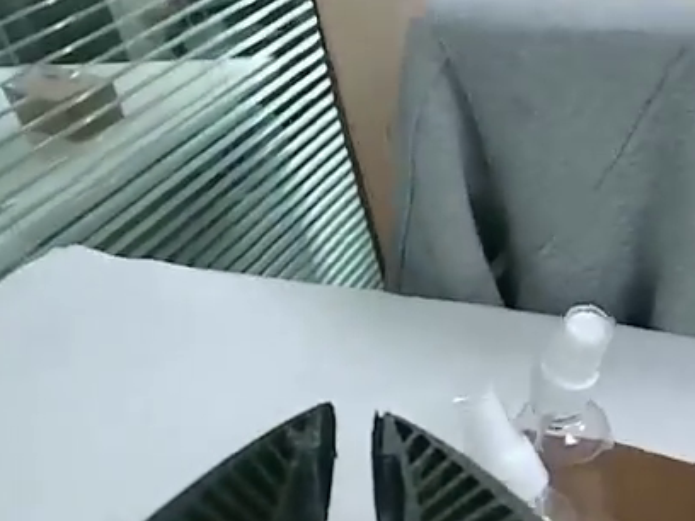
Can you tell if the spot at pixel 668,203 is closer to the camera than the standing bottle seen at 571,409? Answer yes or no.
no

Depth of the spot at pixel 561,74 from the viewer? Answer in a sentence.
Relative to the camera, the spot at pixel 561,74 sits at a depth of 41.4 cm.

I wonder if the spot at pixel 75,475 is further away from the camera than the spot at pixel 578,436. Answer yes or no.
yes

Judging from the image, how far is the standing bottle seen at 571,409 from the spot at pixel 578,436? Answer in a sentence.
The distance from the standing bottle seen at 571,409 to the spot at pixel 578,436 is 1.7 cm.

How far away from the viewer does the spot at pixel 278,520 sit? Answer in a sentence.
Measured from the camera, the spot at pixel 278,520 is 10.3 cm away.

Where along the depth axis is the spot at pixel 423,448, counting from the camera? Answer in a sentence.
Relative to the camera, the spot at pixel 423,448 sits at a depth of 11.9 cm.

